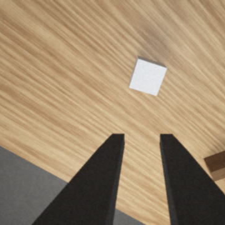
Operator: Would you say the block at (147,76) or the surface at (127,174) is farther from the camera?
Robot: The surface at (127,174), by depth.
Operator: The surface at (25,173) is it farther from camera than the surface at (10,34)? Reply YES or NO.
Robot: YES
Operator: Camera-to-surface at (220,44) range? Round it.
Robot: The surface at (220,44) sits about 24 centimetres away.
